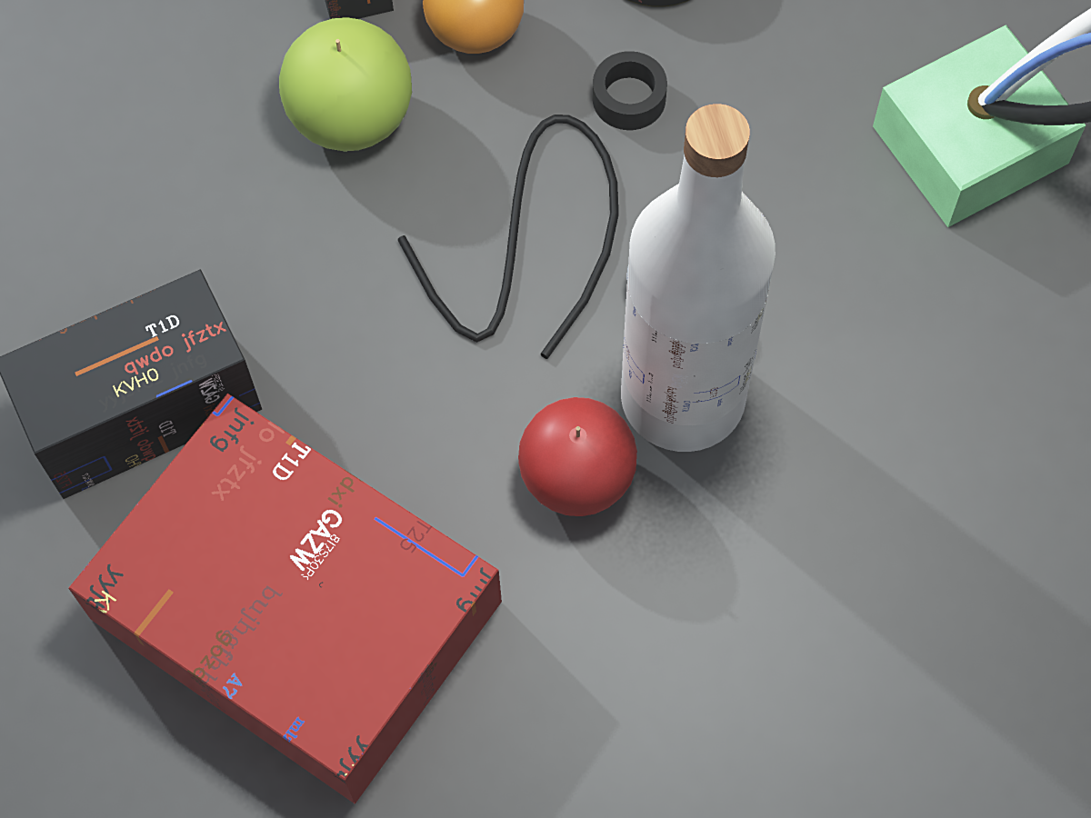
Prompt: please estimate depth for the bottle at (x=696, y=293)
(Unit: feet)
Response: ~3.3ft

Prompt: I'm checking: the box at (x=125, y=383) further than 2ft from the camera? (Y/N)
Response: Y

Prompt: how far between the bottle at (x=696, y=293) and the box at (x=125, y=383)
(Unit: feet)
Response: ~1.1ft

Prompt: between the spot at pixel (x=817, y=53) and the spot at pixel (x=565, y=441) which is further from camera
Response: the spot at pixel (x=817, y=53)

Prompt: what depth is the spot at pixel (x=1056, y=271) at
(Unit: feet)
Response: ~4.1ft

